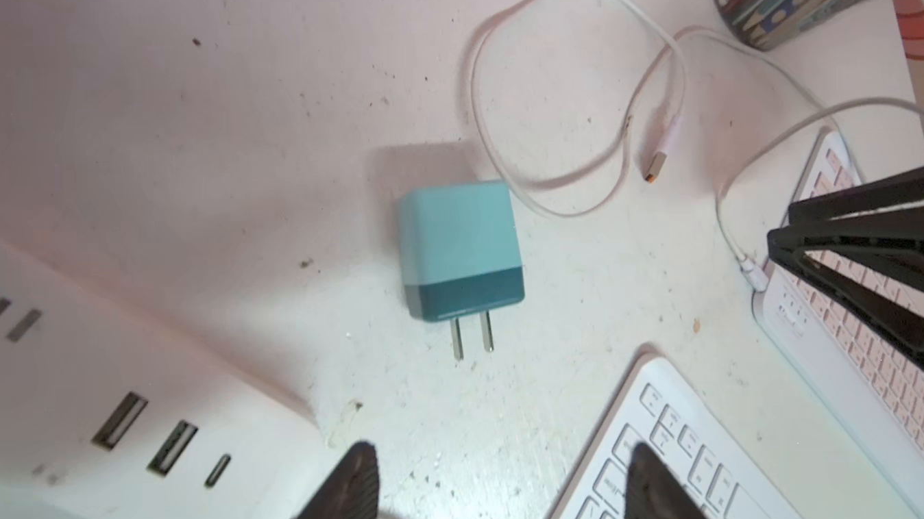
Question: Which way and how far, horizontally and vertically, to line the fingers up with the teal charger near (459, 248)?
Answer: left by 0.013 meters; up by 0.003 meters

Question: What's the forward offset of the teal charger near (459, 248) from the fingertips along the tool axis?
Answer: 0.077 meters

